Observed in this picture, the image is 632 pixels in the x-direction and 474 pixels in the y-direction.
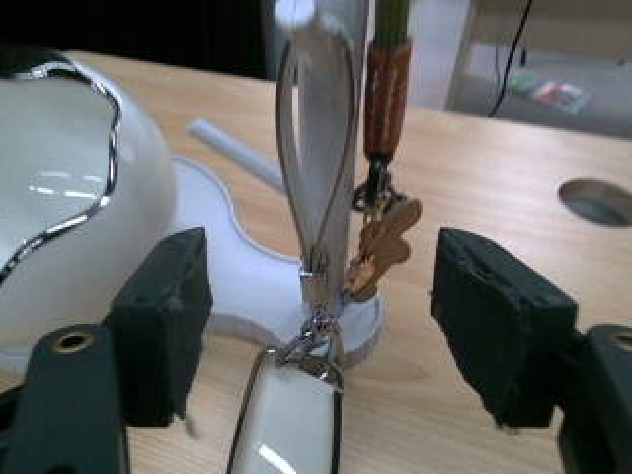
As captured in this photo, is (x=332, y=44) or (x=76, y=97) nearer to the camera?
(x=332, y=44)

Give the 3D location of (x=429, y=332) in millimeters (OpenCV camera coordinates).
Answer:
(56, 47, 216)

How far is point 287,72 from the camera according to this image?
0.112 m

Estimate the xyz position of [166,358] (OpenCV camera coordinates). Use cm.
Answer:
(-2.5, 2.0, 7.0)

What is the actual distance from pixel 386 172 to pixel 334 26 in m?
0.059

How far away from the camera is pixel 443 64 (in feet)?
6.294

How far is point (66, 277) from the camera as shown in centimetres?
14.9

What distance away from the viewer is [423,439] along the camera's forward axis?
180mm

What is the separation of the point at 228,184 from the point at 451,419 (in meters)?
0.200

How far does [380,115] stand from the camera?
5.40 inches

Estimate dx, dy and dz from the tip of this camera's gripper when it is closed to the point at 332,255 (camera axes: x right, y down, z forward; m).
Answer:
(0.005, 0.001, 0.058)

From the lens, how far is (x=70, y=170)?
8.45 inches

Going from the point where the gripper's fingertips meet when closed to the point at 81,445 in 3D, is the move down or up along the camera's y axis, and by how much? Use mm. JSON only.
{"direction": "down", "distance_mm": 17}

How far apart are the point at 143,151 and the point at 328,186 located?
3.11 inches

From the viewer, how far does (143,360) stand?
0.069 metres

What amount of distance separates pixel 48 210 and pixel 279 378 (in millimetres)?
152

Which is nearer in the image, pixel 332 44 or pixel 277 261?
pixel 332 44

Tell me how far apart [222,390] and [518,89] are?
1972mm

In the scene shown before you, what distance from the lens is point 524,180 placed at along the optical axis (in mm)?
303

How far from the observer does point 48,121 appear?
0.664 feet

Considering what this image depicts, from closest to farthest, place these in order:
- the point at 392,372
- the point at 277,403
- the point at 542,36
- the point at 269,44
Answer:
the point at 277,403 → the point at 392,372 → the point at 542,36 → the point at 269,44

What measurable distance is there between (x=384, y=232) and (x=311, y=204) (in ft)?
0.130

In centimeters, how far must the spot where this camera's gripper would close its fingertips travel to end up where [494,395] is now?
5.0

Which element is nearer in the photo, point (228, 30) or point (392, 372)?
point (392, 372)

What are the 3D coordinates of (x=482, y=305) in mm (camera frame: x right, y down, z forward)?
(31, 13, 83)

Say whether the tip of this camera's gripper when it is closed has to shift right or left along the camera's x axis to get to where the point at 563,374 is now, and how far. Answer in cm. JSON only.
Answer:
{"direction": "right", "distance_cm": 3.9}

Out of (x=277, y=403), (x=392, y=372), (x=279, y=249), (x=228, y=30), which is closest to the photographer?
(x=277, y=403)
